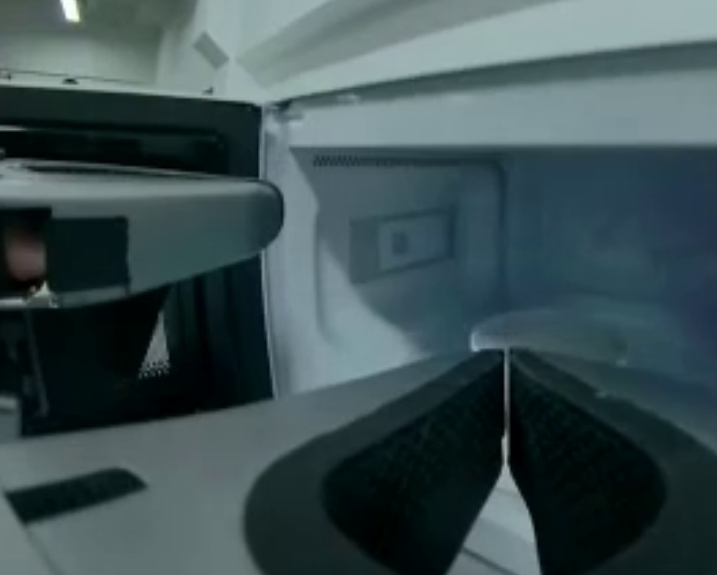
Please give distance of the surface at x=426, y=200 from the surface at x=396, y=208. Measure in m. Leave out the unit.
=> 0.036
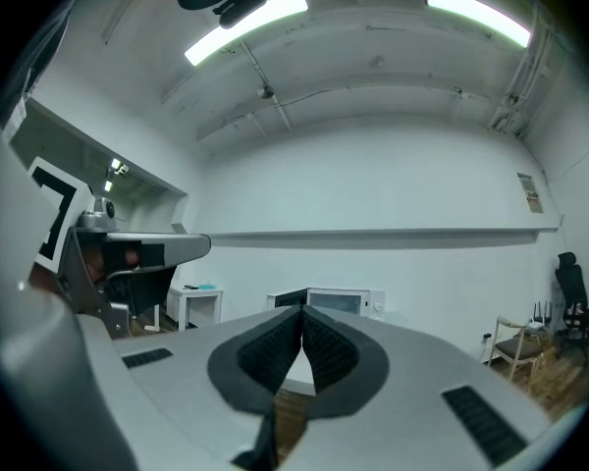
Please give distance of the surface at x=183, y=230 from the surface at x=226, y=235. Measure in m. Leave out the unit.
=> 0.812
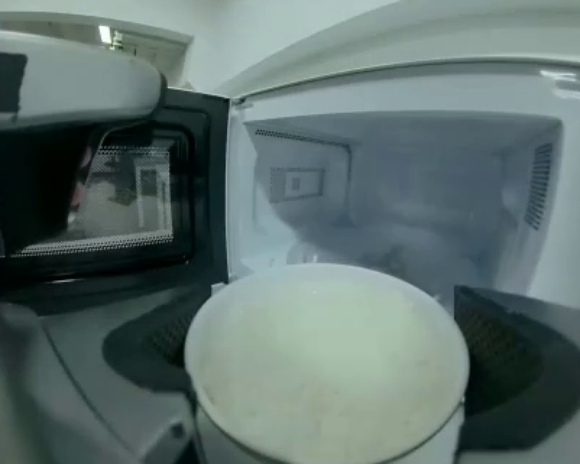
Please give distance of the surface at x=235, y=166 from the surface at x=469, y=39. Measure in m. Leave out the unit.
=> 0.732
